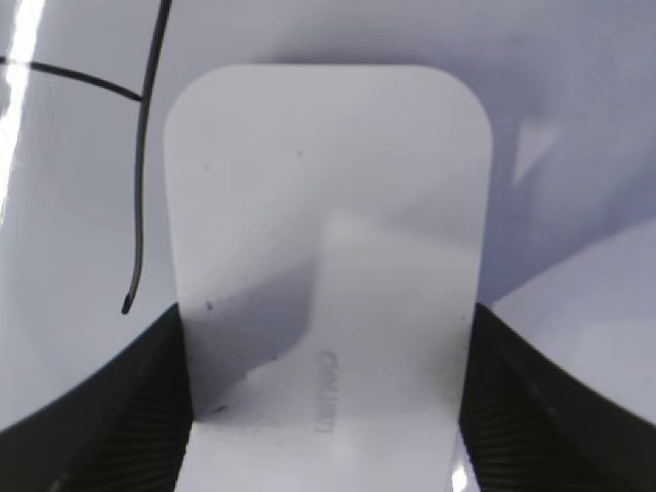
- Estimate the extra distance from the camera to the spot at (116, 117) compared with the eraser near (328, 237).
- It's 1.1 in deeper.
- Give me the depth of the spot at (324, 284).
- That's 4.0 in.
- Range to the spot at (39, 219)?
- Looks like 5.6 in.
